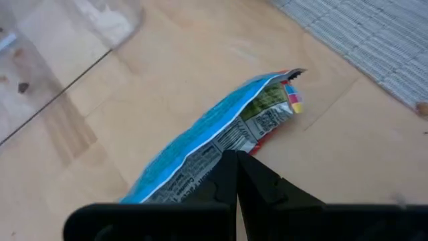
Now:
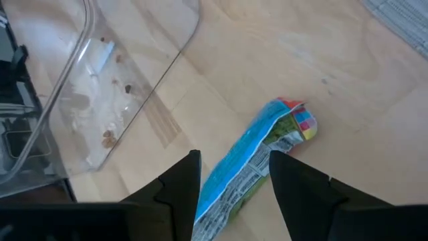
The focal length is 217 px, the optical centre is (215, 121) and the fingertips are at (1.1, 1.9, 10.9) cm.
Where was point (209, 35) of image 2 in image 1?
[150, 38]
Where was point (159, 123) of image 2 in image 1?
[64, 132]
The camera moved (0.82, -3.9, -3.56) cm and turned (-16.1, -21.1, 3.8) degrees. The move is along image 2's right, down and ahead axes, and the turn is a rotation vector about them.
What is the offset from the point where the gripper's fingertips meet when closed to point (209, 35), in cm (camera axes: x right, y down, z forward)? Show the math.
In image 1: (150, 38)
Lens distortion: small
With the camera's turn undone = (150, 38) rotated by (16.1, 21.1, -3.8) degrees = (221, -34)
Shift in y = -34 - 35 = -69 px
Pixels from centre = -34 - 121 = -155 px
Depth = (focal length * move down - pixels from centre * move ahead) / shift = (217 * (-3.9) - (-155) * (-3.56)) / (-69) = (-846.3 - 551.8) / (-69) = -1398.1 / (-69) = 20.3 cm
Right of the camera = (x - centre x) * depth / focal length = (209 - 215) * 20.3 / 217 = -0.6 cm
Down from the camera = (y - centre y) * depth / focal length = (35 - 121) * 20.3 / 217 = -8.0 cm
Offset = (right, down, depth) - fingertips = (-0.6, -8.0, 20.3) - (1.1, 1.9, 10.9) = (-1.7, -9.9, 9.4) cm
Between the fingers? no
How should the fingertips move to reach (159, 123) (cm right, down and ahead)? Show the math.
In image 1: (64, 132)
Lens distortion: small
With the camera's turn undone = (64, 132) rotated by (16.1, 21.1, -3.8) degrees = (160, 79)
Shift in y = 79 - 123 = -44 px
Pixels from centre = 79 - 121 = -42 px
Depth = (focal length * move down - pixels from centre * move ahead) / shift = (217 * (-3.9) - (-42) * (-3.56)) / (-44) = (-846.3 - 149.52) / (-44) = -995.82 / (-44) = 22.6 cm
Right of the camera = (x - centre x) * depth / focal length = (159 - 215) * 22.6 / 217 = -5.8 cm
Down from the camera = (y - centre y) * depth / focal length = (123 - 121) * 22.6 / 217 = 0.2 cm
Offset = (right, down, depth) - fingertips = (-5.8, 0.2, 22.6) - (1.1, 1.9, 10.9) = (-6.9, -1.7, 11.7) cm
Between the fingers? no
